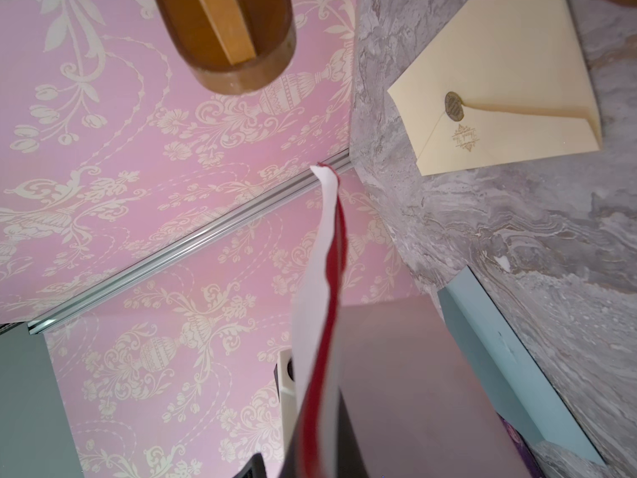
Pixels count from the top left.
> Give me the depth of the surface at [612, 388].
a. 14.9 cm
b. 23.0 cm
b
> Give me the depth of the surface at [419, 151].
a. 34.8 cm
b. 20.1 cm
a
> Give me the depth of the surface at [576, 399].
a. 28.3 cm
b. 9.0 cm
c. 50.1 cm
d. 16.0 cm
a
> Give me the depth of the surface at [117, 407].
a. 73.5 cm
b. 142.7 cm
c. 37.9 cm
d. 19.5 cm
a
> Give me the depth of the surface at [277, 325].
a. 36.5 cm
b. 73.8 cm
b
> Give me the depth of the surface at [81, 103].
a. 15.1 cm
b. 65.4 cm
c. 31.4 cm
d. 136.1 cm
c
